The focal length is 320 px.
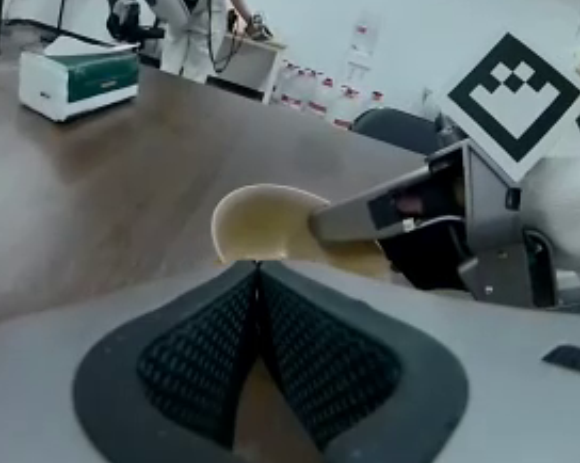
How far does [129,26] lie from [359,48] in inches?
90.25

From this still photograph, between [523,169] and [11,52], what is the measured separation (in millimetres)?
3453

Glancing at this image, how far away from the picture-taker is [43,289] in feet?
0.591

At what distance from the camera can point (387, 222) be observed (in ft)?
0.662

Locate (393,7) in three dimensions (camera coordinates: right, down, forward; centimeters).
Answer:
(110.8, -209.6, 259.5)

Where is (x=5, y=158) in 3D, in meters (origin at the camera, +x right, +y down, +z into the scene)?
(-0.265, -0.046, 0.234)

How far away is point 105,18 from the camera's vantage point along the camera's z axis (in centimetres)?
259.1

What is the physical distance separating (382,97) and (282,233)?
3242 mm

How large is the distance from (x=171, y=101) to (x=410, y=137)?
735 mm

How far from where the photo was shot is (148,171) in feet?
1.029

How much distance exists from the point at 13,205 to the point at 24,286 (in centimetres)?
8.1

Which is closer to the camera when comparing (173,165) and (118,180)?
(118,180)

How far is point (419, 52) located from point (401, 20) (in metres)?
0.378

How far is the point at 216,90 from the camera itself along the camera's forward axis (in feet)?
2.012

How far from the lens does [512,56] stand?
5.41 inches

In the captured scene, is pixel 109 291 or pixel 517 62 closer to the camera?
pixel 517 62

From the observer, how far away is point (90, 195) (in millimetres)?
255

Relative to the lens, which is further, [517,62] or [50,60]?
[50,60]

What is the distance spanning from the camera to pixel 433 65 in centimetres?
291.7

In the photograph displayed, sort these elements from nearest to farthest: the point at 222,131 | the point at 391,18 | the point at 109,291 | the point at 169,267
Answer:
1. the point at 109,291
2. the point at 169,267
3. the point at 222,131
4. the point at 391,18

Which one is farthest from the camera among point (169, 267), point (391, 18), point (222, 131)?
point (391, 18)

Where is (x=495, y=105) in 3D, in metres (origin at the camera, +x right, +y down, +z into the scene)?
(0.108, -0.056, 0.145)

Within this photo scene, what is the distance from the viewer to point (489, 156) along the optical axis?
15.1 cm
